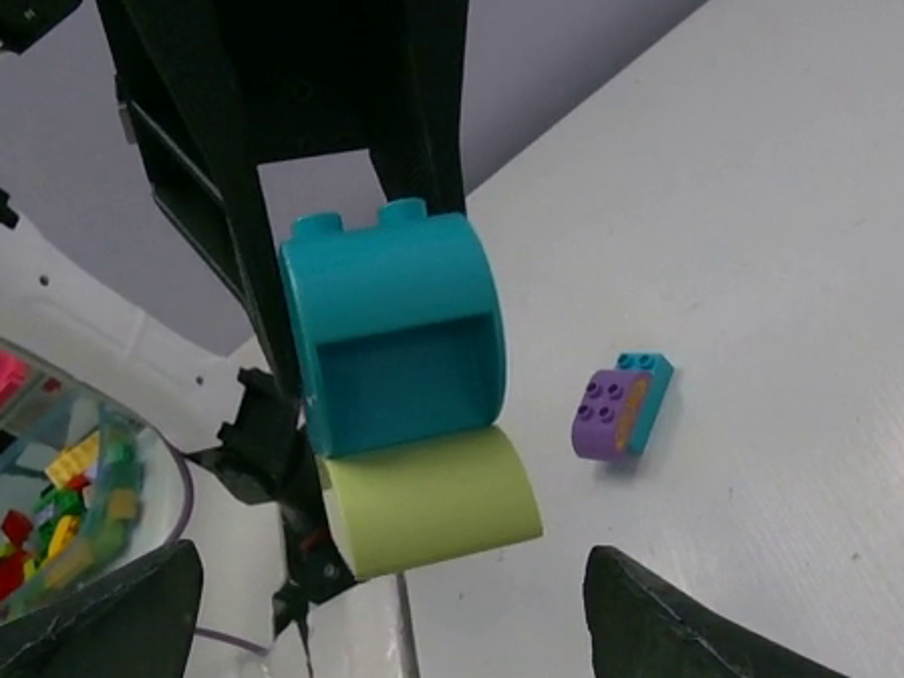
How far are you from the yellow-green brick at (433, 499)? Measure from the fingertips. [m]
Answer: 0.027m.
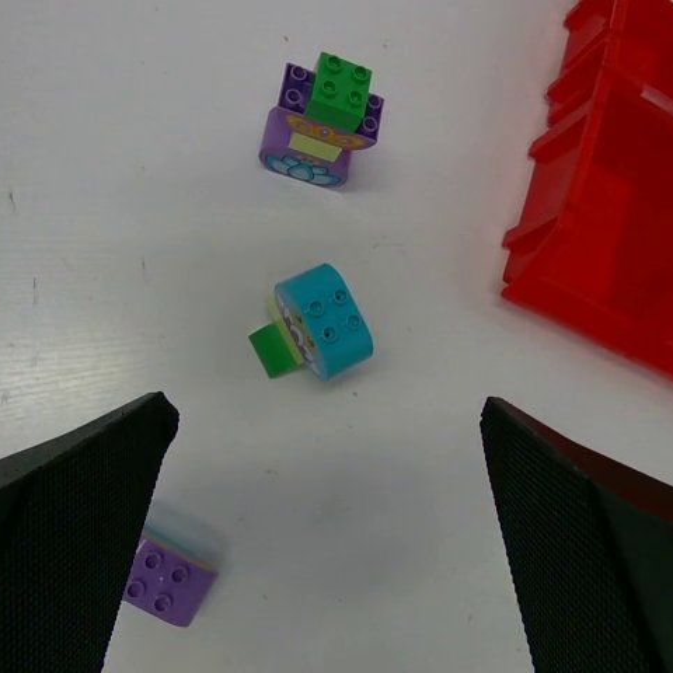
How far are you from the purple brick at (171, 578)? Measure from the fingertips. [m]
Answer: 0.199m.
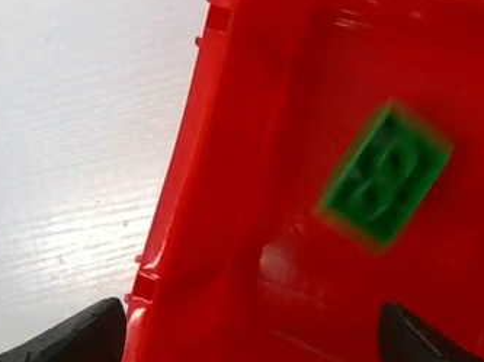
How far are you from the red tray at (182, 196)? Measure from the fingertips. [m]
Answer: 0.051m.
